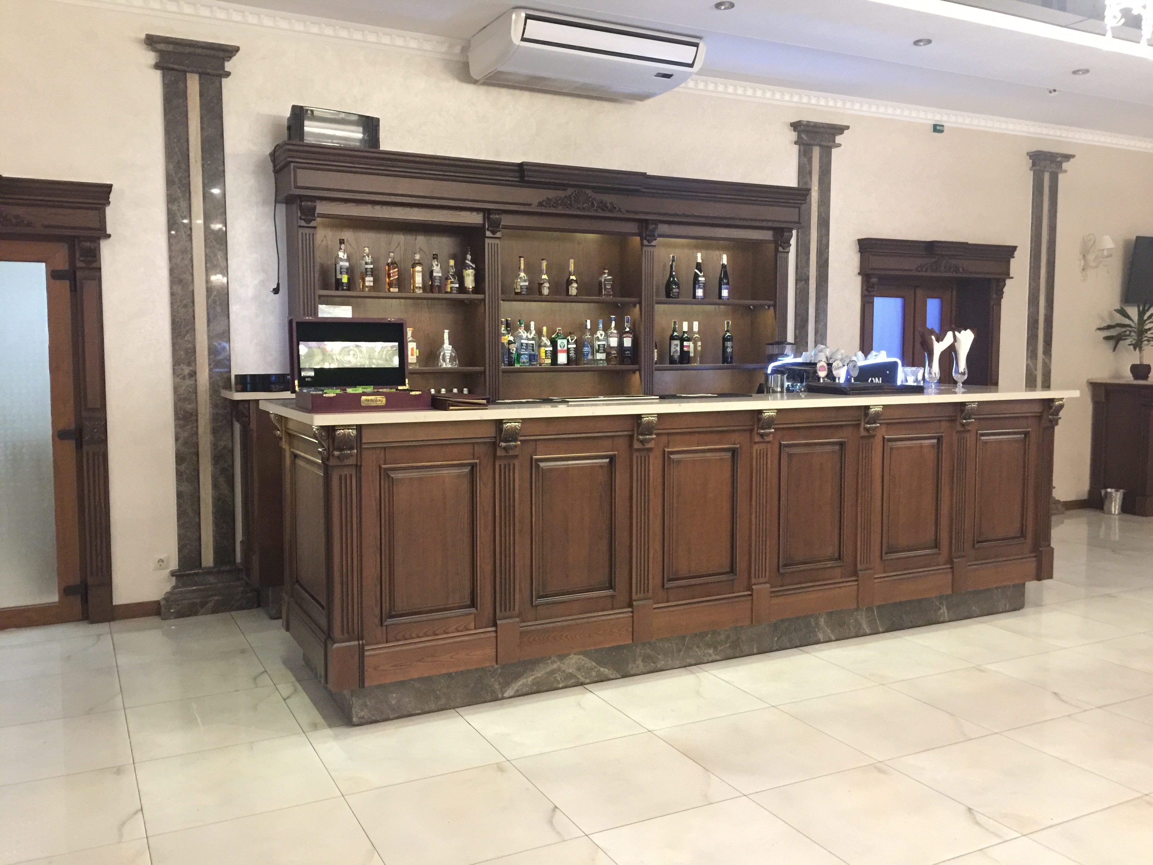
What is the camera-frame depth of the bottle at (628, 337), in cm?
639.3
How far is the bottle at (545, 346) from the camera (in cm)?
615.7
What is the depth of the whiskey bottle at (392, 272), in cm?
569.4
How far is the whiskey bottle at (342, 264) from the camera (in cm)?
553.9
